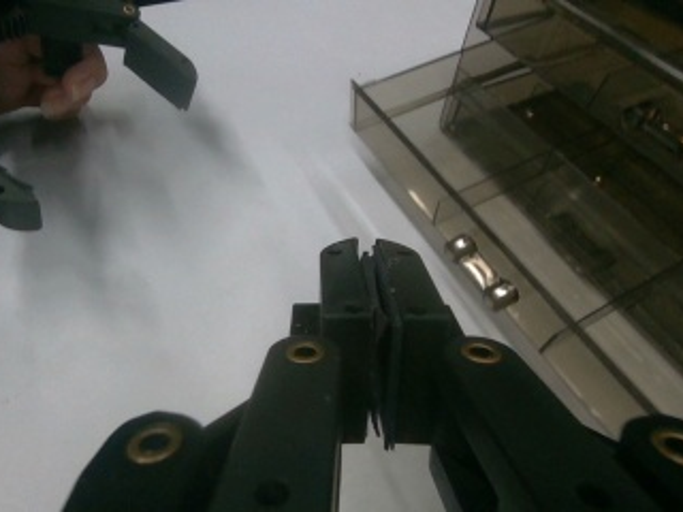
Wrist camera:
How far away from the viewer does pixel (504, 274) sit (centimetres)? The camera is separated from pixel (504, 274) by 18.1 centimetres.
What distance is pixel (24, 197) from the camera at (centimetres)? Pixel (24, 197) is at a depth of 15.2 centimetres.
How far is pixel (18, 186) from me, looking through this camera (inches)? The range from the camera to pixel (18, 186) is 6.0 inches.
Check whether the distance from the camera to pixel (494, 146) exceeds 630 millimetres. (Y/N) N
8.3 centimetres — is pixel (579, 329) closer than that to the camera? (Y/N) N
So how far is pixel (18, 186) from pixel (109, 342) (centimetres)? distance from pixel (18, 186) to pixel (109, 342) is roughly 8.1 centimetres
